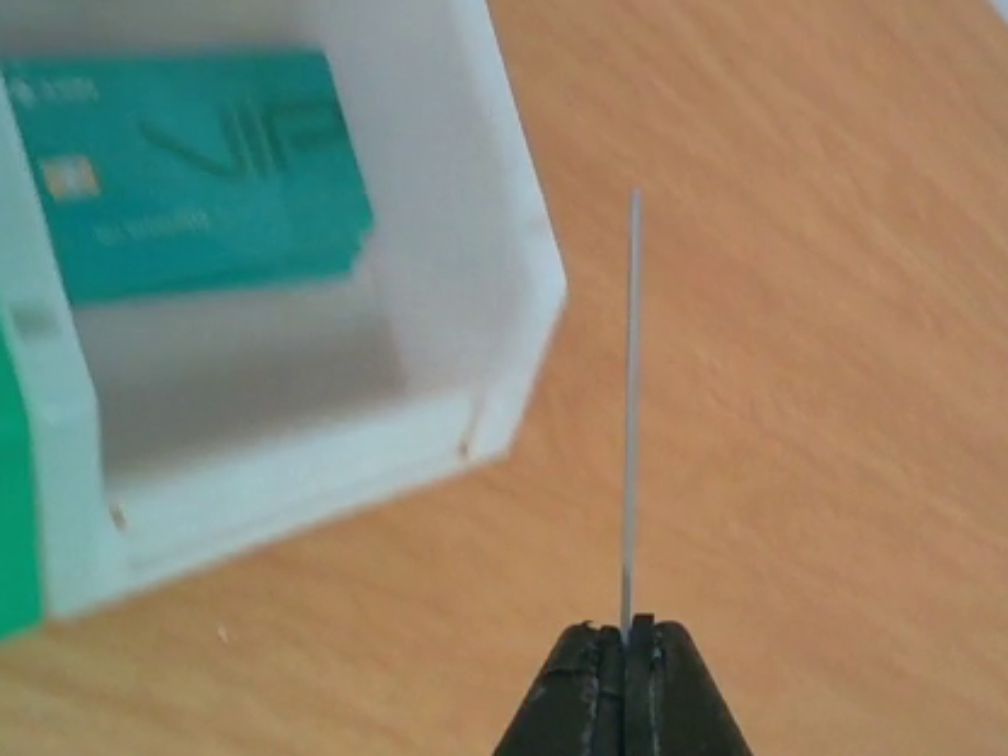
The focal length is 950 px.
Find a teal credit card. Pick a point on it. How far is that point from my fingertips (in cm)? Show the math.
Where the fingertips would meet: pixel (623, 677), depth ≈ 9.5 cm
Teal credit card: pixel (192, 173), depth ≈ 24.4 cm
Ahead = object depth - fingertip depth = 24.4 - 9.5 = 14.9 cm
Right of the fingertips ≈ -11.1 cm
Down from the fingertips ≈ -7.7 cm
Total distance = sqrt(ahead^2 + right^2 + down^2) = sqrt(14.9^2 + (-11.1)^2 + (-7.7)^2) = 20.1 cm
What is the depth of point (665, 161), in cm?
37.6
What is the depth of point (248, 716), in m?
0.25
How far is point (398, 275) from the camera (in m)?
0.28
